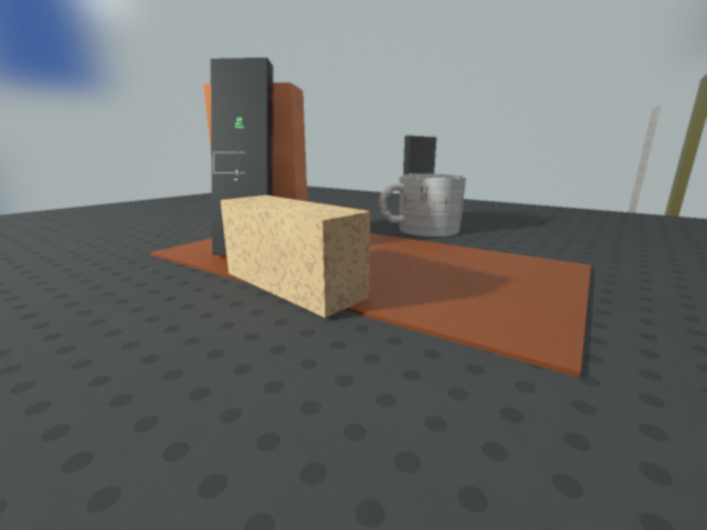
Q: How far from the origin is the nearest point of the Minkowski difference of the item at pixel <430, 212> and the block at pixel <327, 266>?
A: 0.177 m
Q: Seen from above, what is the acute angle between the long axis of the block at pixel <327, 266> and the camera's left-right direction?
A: 44 degrees
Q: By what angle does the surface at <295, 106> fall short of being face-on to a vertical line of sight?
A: 90 degrees
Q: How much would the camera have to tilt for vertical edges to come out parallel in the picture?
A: 18 degrees
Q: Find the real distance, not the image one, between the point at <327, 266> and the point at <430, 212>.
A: 0.267 m
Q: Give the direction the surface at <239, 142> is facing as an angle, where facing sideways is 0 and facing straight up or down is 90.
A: 14 degrees
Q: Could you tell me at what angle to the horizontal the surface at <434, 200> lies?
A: 88 degrees
